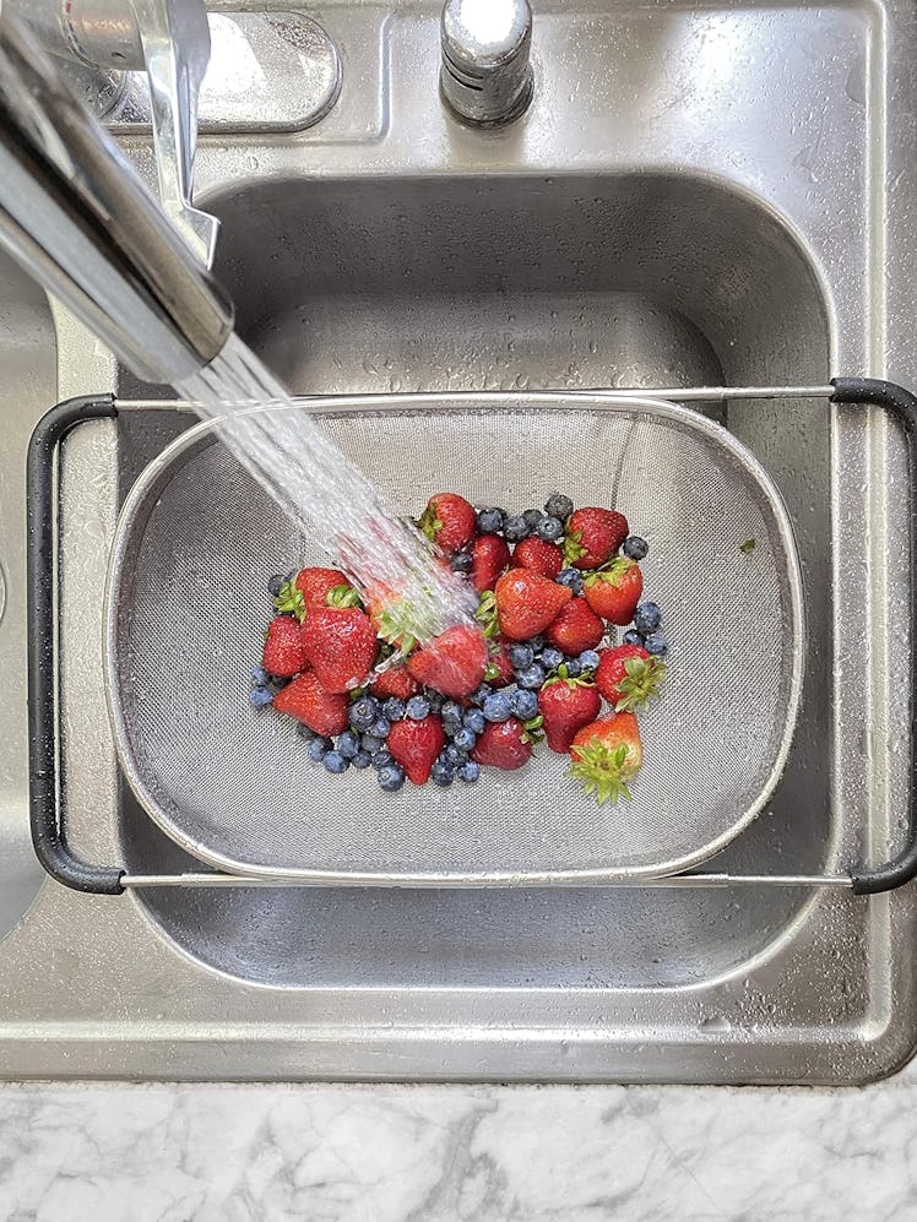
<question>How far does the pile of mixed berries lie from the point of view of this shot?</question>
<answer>0.749 meters</answer>
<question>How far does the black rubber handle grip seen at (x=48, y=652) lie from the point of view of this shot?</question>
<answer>0.708 meters</answer>
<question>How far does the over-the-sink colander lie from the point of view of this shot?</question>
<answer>0.769 meters</answer>
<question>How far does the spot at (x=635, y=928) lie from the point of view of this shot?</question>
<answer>0.785 meters</answer>
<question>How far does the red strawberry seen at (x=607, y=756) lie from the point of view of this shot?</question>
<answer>0.743 meters</answer>
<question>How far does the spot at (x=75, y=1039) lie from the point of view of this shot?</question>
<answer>0.732 meters</answer>
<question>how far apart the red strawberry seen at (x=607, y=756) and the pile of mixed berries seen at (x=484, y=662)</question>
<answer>0.078 meters</answer>
